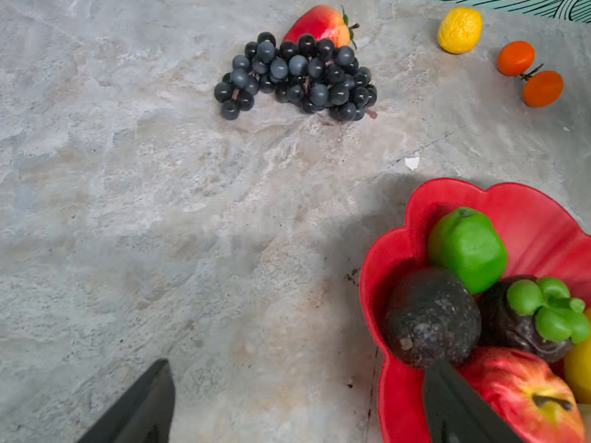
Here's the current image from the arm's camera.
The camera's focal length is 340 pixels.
[INFO] gripper lateral delta to the apple at <512, 379>: right by 122 mm
[INFO] remaining stroke from the gripper tips to the apple at <512, 379>: 59 mm
[INFO] end effector to the fruit bowl at <545, 240> axial: 173 mm
[INFO] gripper line to the apple at <512, 379>, vertical (wrist cam): down by 89 mm
[INFO] the fruit bowl at <545, 240> left-right offset from the fingertips: right by 217 mm
